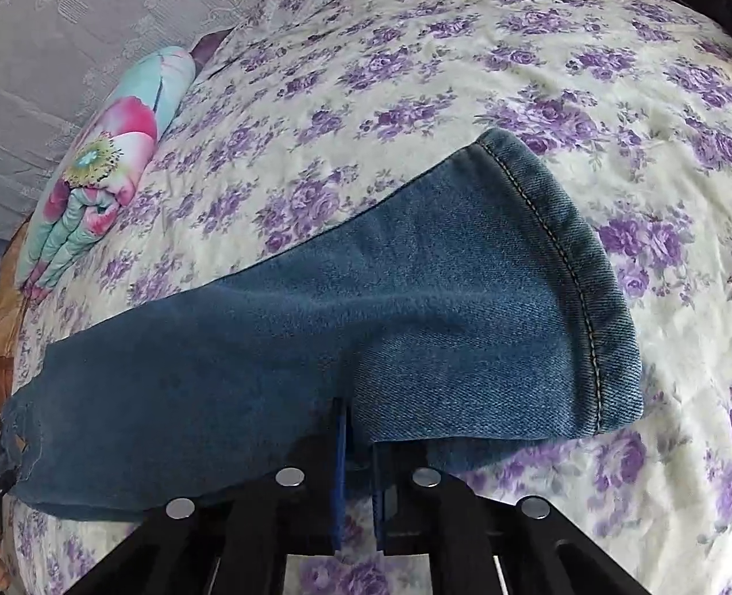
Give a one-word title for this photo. Laundry
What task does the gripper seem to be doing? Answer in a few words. Folding a garment
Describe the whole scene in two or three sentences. A black two-fingered gripper is at the edge of a blue denim garment that looks like folded jeans. The denim lies on a pale sheet printed with purple flowers. At the upper left is a rolled or folded cloth in mint green with a large pink flower.
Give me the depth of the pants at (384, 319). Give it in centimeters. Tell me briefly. Around 12.3 centimeters.
